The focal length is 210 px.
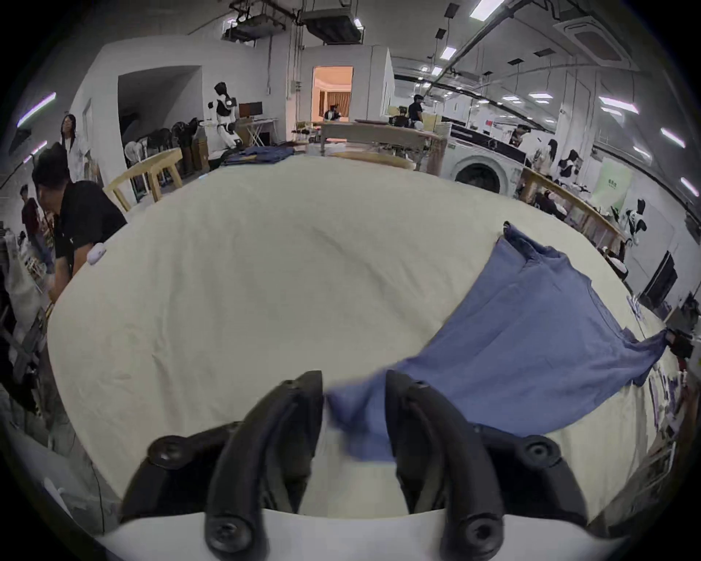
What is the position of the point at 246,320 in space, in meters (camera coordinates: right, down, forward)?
(-0.112, 0.042, 0.204)

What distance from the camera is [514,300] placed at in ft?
0.81

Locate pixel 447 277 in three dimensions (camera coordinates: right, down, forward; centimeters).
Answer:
(13.9, -0.6, 28.1)

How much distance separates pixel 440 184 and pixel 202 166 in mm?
4639

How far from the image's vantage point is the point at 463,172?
3.689ft

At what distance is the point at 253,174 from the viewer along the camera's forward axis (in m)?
0.57

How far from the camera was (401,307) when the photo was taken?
0.23m

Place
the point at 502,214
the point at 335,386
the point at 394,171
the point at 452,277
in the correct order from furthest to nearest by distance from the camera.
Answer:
the point at 394,171, the point at 502,214, the point at 452,277, the point at 335,386

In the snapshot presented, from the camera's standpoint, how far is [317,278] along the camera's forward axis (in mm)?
256

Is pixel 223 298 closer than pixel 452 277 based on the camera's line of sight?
Yes

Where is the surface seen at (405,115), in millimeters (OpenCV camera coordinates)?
(660, -2020, 1951)

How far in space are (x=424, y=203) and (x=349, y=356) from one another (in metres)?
0.45

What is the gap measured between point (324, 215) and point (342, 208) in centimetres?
5.1

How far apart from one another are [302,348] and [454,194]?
68.5 centimetres

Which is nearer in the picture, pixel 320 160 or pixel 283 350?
pixel 283 350

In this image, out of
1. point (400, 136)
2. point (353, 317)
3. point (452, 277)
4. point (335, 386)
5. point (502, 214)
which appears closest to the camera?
point (335, 386)

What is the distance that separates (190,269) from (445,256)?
1.314 ft

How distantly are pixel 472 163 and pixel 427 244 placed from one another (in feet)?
3.91

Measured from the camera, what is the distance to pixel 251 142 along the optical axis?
3.31 meters

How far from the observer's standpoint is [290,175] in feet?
1.86

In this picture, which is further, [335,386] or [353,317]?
[353,317]

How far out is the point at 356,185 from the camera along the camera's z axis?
54.0cm

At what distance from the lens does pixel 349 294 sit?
241 mm
